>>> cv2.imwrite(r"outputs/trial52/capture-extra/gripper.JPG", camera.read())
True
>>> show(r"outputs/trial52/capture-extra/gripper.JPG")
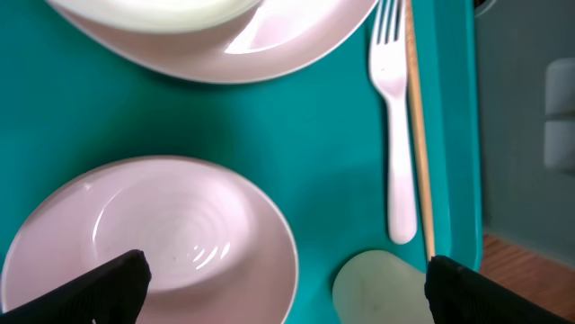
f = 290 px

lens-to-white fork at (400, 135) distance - 189 mm
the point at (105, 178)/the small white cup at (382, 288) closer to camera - the point at (105, 178)
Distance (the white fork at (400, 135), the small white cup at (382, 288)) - 94 mm
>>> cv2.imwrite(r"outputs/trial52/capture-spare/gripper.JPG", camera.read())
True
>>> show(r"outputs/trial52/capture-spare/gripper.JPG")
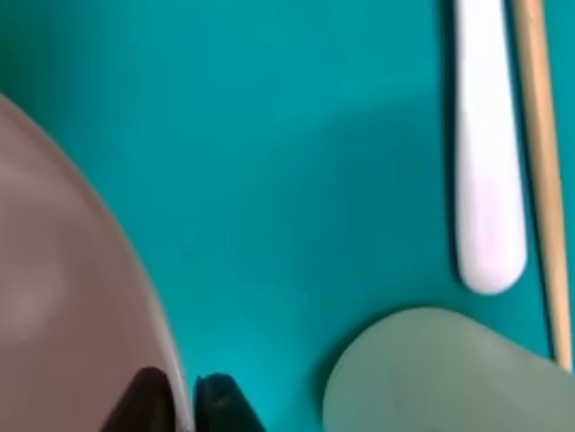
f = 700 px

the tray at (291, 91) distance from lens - 185 mm
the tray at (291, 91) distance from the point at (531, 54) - 70 mm
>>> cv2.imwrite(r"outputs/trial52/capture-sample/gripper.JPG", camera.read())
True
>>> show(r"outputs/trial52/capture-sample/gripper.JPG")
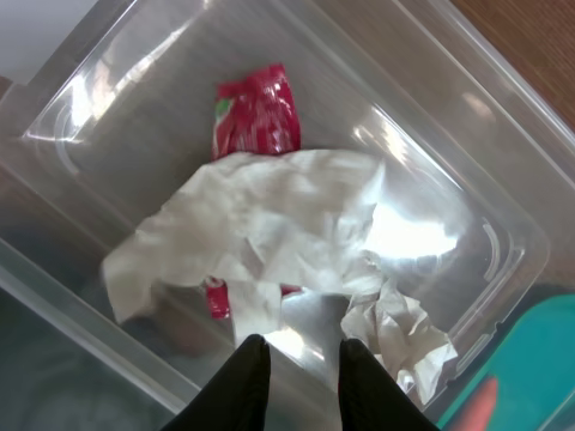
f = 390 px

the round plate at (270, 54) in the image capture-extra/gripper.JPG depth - 153 mm
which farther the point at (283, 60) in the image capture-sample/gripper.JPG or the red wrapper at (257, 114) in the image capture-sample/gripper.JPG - the point at (283, 60) in the image capture-sample/gripper.JPG
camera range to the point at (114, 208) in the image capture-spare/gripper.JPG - 178 mm
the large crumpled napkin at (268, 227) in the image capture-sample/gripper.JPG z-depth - 200 mm
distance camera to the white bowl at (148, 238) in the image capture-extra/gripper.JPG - 166 mm
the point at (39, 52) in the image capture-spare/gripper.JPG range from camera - 158 mm
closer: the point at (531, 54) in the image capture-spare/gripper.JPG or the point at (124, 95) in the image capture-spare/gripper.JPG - the point at (124, 95) in the image capture-spare/gripper.JPG
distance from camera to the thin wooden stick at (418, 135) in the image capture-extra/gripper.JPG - 196 mm
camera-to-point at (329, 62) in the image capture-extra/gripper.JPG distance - 174 mm
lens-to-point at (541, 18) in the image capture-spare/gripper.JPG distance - 201 mm
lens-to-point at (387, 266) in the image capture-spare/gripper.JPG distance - 214 mm
